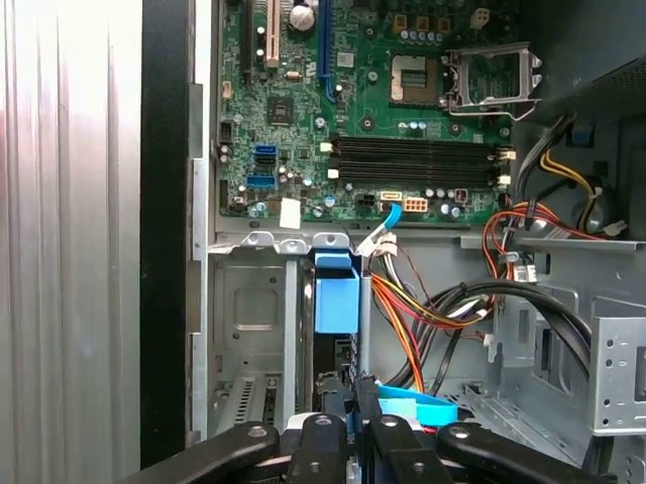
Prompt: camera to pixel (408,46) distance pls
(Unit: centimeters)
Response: It's about 33.3 centimeters away.

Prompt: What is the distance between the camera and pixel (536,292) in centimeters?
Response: 26.7 centimeters.

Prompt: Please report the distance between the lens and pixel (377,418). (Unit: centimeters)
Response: The camera is 11.4 centimeters from pixel (377,418).

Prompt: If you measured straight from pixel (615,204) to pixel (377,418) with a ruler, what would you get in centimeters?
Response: My estimate is 35.9 centimeters.

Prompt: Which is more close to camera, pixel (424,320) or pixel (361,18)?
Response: Pixel (424,320) is nearer the lens.

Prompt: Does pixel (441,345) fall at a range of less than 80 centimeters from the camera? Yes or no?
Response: Yes.

